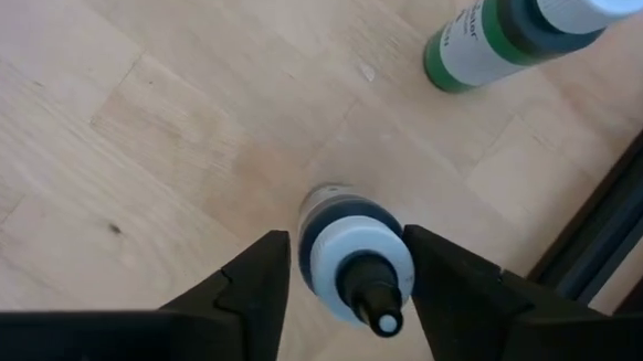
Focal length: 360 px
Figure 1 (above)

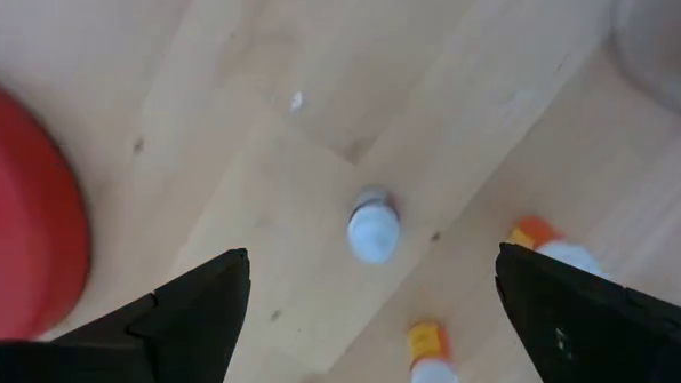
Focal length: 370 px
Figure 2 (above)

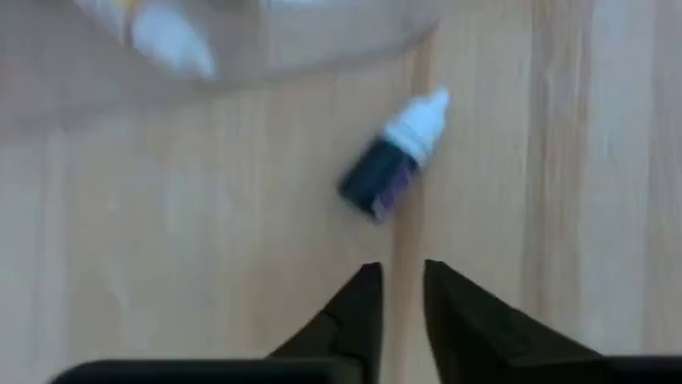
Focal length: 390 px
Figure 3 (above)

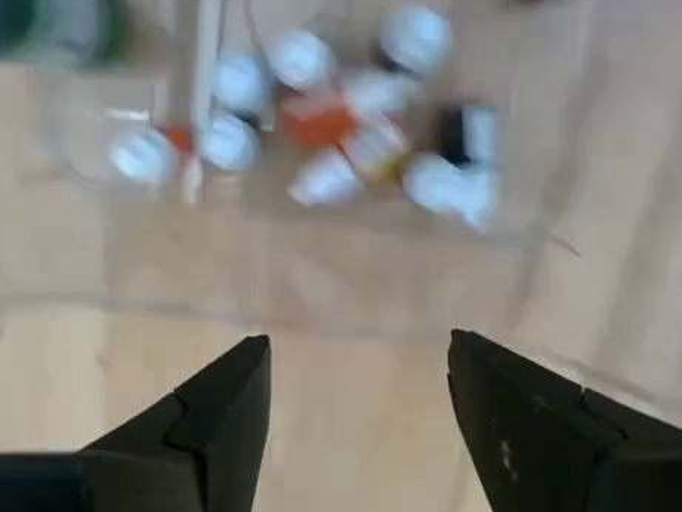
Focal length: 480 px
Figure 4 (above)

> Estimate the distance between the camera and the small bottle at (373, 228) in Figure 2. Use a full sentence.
The distance between the lens and the small bottle at (373, 228) in Figure 2 is 12.4 cm.
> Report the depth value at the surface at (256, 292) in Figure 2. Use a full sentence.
From where the picture was taken, the surface at (256, 292) in Figure 2 is about 17.6 cm away.
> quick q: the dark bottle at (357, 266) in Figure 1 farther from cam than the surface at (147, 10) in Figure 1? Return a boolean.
False
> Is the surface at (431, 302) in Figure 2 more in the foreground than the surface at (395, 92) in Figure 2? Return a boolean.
False
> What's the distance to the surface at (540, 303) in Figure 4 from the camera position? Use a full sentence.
The distance from the camera to the surface at (540, 303) in Figure 4 is 22.6 cm.
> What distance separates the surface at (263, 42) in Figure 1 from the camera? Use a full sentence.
Along the camera's viewing axis, the surface at (263, 42) in Figure 1 is 17.7 cm out.
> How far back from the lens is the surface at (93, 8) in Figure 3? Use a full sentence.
The surface at (93, 8) in Figure 3 lies at roughly 14.3 cm from the camera.
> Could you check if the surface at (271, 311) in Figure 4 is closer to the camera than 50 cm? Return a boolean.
True
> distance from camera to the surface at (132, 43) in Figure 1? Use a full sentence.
The surface at (132, 43) in Figure 1 sits 17.3 cm from the camera.
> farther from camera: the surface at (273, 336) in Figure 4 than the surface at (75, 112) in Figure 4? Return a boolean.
True
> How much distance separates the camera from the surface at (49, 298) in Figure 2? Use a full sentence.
As far as I can tell, the surface at (49, 298) in Figure 2 is 16.3 cm from the camera.
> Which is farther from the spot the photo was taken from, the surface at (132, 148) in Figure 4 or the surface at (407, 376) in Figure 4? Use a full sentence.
In terms of distance to the camera, between the surface at (132, 148) in Figure 4 and the surface at (407, 376) in Figure 4 the larger belongs to the surface at (407, 376) in Figure 4.
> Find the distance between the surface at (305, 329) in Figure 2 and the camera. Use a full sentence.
The surface at (305, 329) in Figure 2 appears at a camera distance of 17.8 cm.
